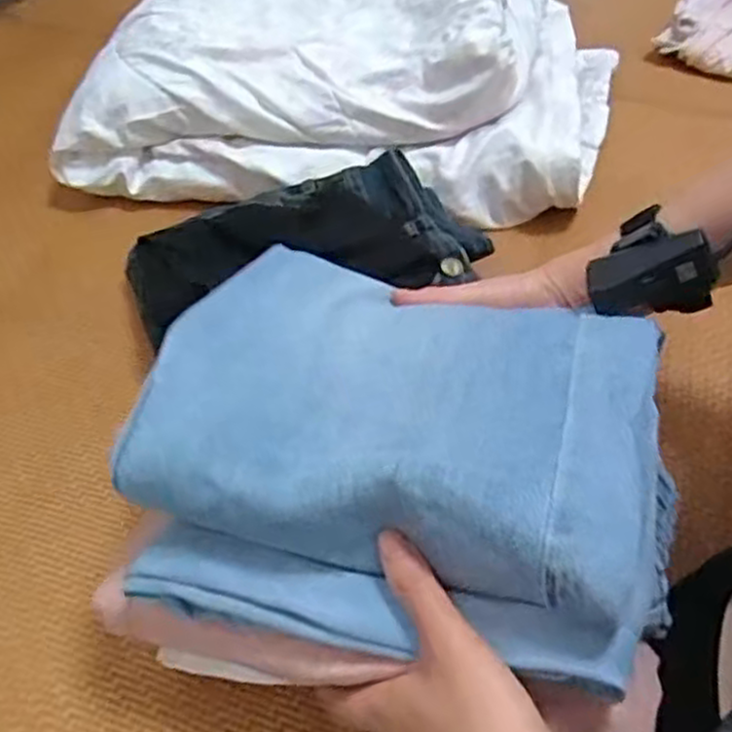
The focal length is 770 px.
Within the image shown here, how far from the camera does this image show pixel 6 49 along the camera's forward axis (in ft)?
3.377

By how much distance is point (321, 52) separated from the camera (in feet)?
2.482

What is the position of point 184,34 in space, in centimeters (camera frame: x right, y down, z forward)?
(-18.5, -33.8, 75.8)

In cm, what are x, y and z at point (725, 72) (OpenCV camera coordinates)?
(43.2, -35.5, 90.5)

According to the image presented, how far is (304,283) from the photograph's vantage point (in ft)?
1.584

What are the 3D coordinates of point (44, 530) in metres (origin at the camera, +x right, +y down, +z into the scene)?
(-0.214, 0.107, 0.514)

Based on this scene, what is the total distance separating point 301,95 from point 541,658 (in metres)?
0.567

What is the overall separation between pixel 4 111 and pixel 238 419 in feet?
2.417

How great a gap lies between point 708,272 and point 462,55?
348 mm

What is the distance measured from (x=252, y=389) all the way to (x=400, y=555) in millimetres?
113

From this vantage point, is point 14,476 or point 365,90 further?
point 365,90

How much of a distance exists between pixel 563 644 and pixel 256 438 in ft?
0.534

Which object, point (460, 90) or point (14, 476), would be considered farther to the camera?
point (460, 90)

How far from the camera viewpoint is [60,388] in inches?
23.40

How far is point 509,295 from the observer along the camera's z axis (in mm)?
506

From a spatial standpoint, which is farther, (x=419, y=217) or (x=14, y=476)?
(x=419, y=217)

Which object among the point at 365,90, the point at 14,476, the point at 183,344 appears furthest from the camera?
the point at 365,90

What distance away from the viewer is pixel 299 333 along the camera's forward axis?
43.2 cm

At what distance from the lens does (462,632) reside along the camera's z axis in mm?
324

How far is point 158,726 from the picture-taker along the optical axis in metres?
0.432

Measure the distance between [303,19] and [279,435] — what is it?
23.08 inches

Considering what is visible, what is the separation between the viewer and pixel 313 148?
72.6cm

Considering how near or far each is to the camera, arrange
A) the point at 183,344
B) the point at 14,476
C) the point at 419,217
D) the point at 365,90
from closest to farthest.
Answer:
the point at 183,344, the point at 14,476, the point at 419,217, the point at 365,90
